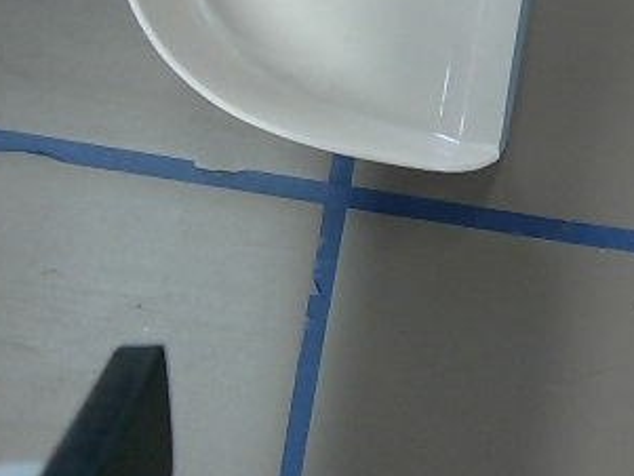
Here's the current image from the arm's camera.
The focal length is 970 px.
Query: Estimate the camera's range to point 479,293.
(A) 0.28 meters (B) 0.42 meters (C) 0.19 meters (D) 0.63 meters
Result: B
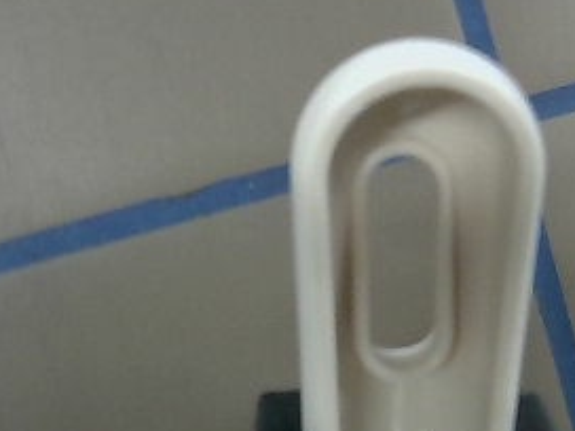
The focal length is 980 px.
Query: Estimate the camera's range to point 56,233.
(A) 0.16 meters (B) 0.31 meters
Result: B
